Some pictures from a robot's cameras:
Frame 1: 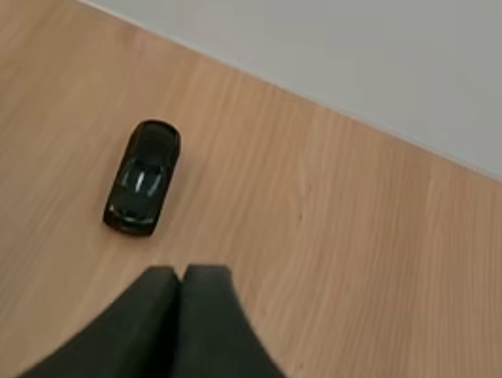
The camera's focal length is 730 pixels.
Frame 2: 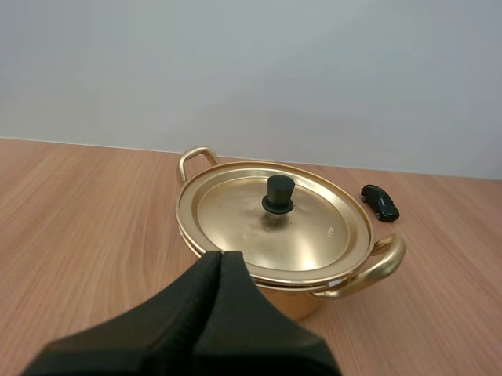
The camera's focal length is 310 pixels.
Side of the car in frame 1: left.
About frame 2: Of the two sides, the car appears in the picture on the right.
